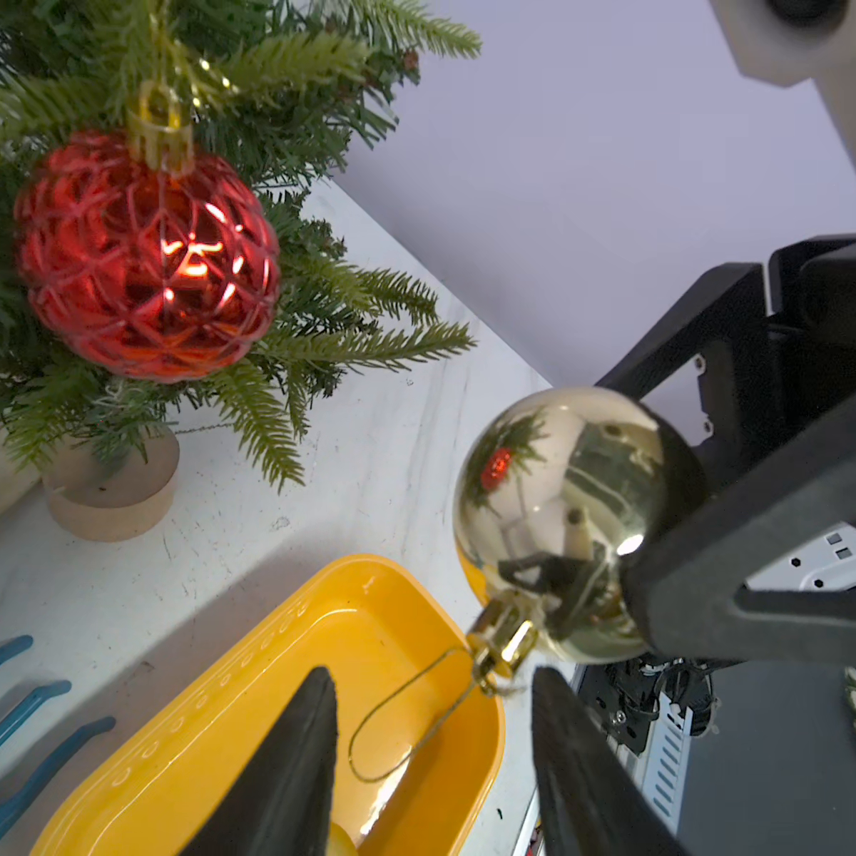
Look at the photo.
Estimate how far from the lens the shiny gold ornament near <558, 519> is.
0.094 metres
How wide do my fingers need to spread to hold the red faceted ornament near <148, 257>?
0.051 metres
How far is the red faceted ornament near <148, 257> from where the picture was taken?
0.098 metres
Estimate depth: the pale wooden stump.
0.307 metres
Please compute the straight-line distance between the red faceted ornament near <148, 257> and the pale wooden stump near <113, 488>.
0.268 metres
